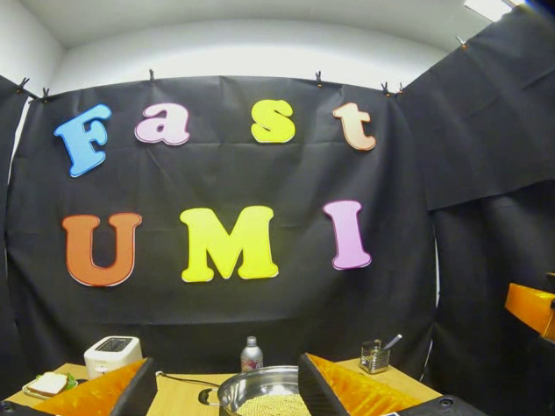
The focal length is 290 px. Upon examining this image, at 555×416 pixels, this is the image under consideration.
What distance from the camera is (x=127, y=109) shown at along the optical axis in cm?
103.0

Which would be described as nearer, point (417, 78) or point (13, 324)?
point (13, 324)

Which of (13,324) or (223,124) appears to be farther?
(223,124)

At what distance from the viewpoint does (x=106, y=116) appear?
3.265ft

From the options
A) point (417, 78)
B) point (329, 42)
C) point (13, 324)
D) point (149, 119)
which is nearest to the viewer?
point (13, 324)

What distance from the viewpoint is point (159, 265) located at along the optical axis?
0.883 meters

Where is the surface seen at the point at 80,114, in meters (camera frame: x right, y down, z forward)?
(-0.851, -0.522, 0.972)

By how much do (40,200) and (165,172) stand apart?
52.2cm

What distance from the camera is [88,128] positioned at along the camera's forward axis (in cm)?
97.5

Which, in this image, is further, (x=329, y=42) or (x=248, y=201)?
(x=329, y=42)

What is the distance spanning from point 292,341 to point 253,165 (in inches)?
29.96

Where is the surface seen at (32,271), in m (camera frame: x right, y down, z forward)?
(-0.867, 0.233, 0.695)

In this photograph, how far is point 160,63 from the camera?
46.69 inches

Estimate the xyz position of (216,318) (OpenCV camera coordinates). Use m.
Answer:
(-0.203, 0.427, 0.872)

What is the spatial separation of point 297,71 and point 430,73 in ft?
2.348

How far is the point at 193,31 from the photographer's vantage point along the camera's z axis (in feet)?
4.281

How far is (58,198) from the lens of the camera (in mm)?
831

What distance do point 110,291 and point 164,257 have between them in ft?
0.794

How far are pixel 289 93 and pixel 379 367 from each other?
4.120 feet

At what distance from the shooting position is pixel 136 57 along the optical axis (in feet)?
3.854

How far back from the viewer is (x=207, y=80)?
1139mm

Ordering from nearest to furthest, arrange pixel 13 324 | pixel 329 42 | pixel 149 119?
pixel 13 324, pixel 149 119, pixel 329 42

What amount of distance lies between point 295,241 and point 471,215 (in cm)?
72.3
